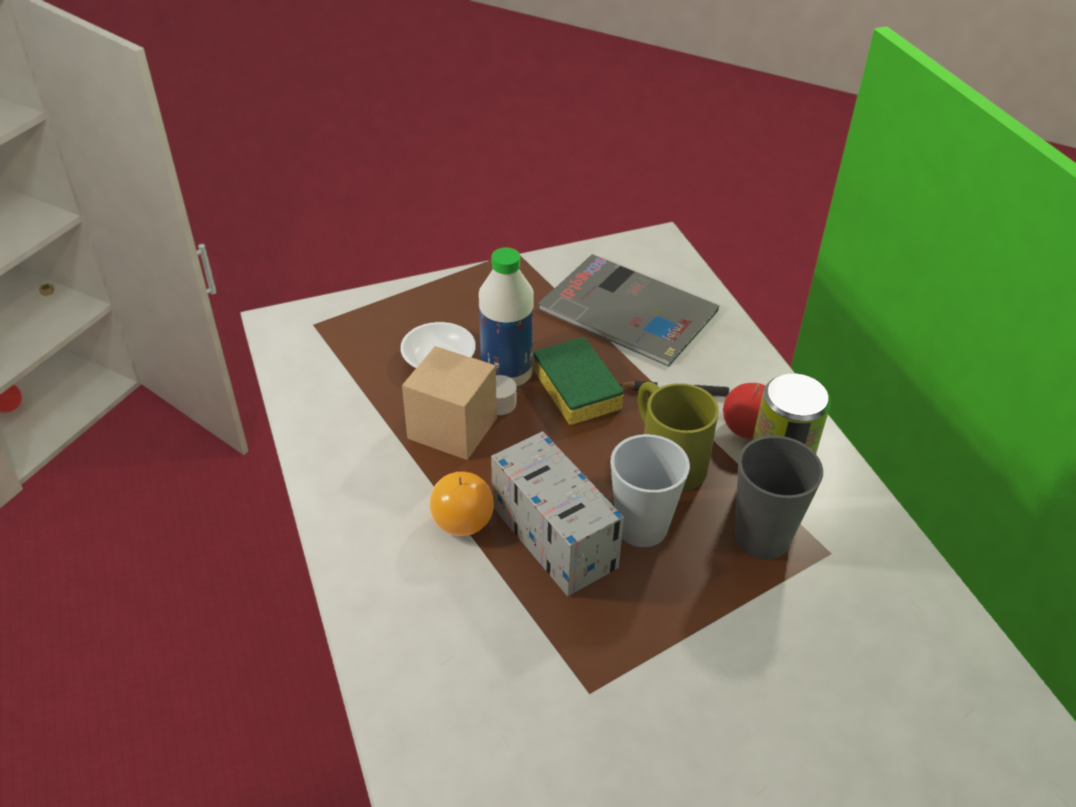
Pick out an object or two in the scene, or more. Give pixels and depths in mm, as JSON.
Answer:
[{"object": "cup", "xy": [647, 472], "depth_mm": 1052}, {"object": "mug", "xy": [682, 415], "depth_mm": 1119}]

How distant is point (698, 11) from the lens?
3.54 meters

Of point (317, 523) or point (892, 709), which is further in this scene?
point (317, 523)

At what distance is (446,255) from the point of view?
109.39 inches

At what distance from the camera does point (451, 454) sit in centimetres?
113.4

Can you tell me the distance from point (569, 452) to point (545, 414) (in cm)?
6.4

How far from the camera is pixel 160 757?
5.759 feet

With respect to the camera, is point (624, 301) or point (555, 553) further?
point (624, 301)

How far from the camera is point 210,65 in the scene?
353.7 cm

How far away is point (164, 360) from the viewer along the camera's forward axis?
2.23m

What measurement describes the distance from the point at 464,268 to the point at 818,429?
0.55 metres

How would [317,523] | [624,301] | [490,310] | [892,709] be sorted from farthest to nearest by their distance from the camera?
[624,301], [490,310], [317,523], [892,709]

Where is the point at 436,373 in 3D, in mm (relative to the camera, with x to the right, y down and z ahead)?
(-108, -32, 1108)

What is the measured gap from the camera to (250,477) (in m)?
2.21

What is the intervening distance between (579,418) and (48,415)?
1.61 m

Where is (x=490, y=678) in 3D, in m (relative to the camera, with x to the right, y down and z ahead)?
(-0.042, 0.247, 0.940)

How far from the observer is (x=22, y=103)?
6.354ft

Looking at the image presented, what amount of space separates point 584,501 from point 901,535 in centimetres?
33.8
